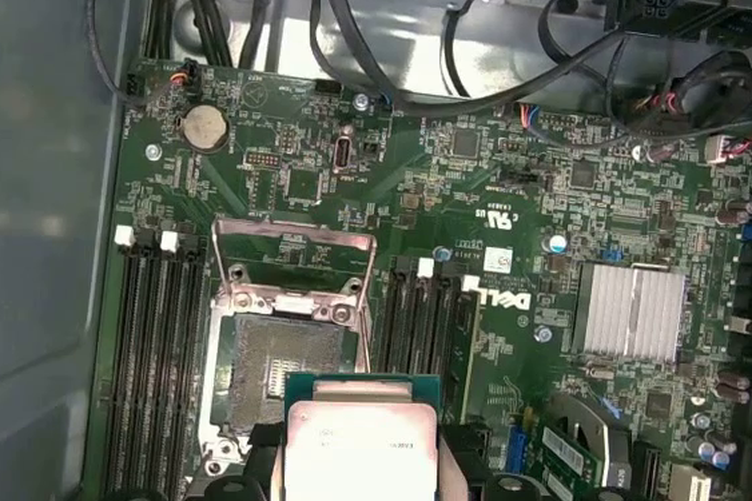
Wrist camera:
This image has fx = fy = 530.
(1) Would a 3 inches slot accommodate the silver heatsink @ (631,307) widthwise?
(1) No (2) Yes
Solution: 2
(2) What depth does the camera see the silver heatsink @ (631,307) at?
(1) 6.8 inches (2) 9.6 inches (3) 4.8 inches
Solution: 2
